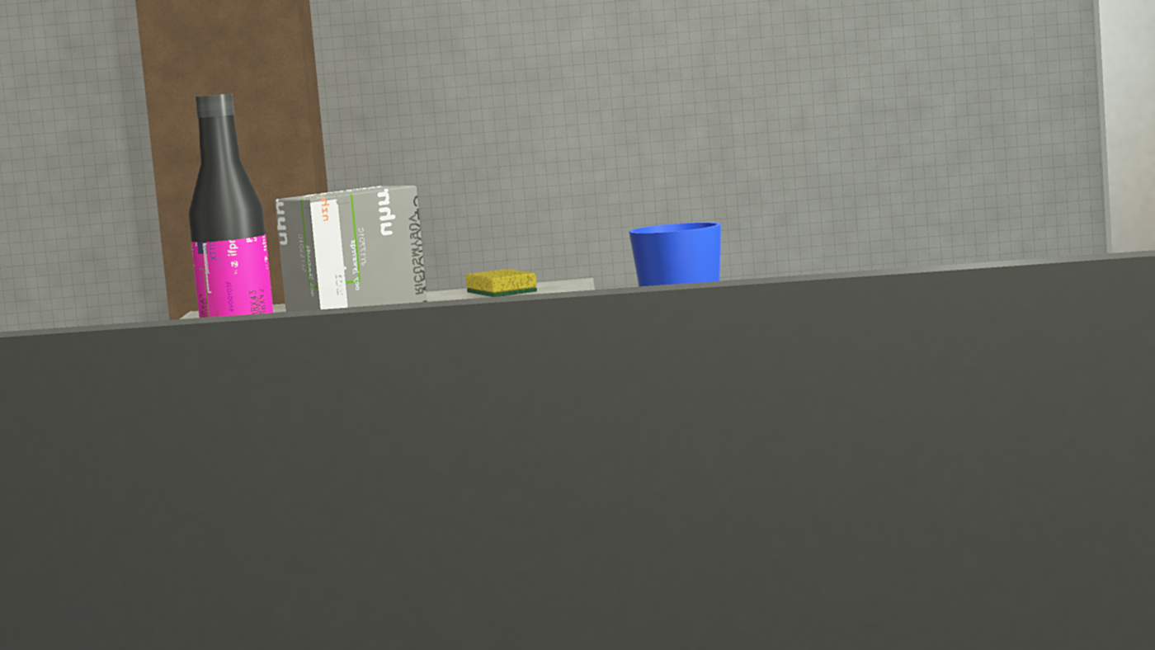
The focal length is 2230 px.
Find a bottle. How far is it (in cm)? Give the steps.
Location: (226, 221)
Opposite edges: (190, 209), (260, 201)
Span in the image = √((260 - 190)² + (209 - 201)²) = 70 px
Real span ≈ 5.6 cm
Depth = focal length × real span / span in the image = 2230 × 5.6 / 70 = 178.4 cm
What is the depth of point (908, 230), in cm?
442.1
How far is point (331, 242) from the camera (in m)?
1.30
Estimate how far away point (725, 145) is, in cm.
439.7
